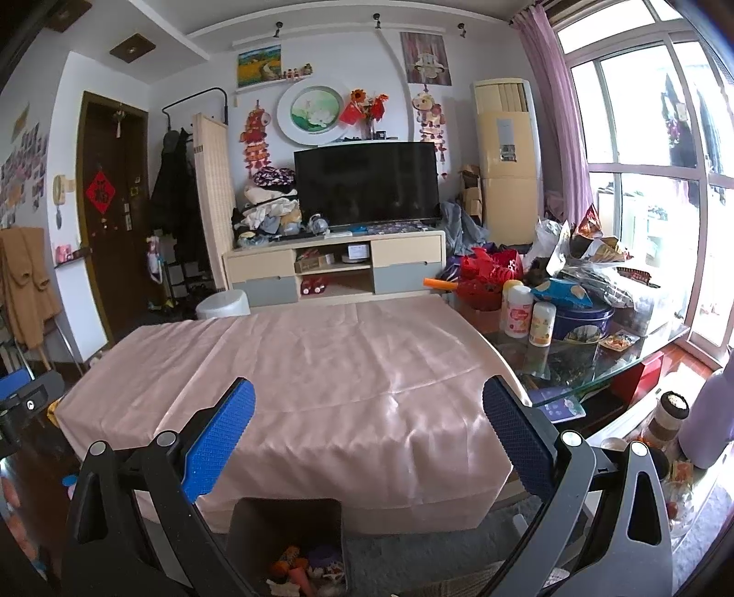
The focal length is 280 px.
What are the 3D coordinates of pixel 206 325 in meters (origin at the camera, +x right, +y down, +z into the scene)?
(-0.477, 0.070, 0.744)

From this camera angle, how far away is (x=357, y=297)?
1839mm

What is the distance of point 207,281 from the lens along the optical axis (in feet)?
6.742

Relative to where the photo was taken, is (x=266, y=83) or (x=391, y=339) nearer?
(x=391, y=339)

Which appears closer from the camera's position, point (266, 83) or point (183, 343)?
point (183, 343)

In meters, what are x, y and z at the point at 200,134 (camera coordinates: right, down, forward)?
(-1.058, -1.068, 1.336)

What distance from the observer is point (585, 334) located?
1.509 feet

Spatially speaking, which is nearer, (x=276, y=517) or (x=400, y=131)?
(x=276, y=517)

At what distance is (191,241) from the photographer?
1.942 metres

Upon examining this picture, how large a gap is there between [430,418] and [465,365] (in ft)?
0.472

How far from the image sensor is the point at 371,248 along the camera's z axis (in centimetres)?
173.4

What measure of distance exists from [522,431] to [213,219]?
1.908 m

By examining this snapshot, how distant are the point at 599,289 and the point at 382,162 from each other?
185.3cm

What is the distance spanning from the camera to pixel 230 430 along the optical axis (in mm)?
94

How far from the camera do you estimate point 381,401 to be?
1.336ft

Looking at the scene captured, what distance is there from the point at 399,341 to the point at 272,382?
0.871ft

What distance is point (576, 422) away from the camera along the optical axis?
1.441ft

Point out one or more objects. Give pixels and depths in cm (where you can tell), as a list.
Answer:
- red basket [486,276]: 64.9 cm
- scraps [305,572]
- blue round tin [581,322]: 45.7 cm
- counter [294,368]: 51.2 cm
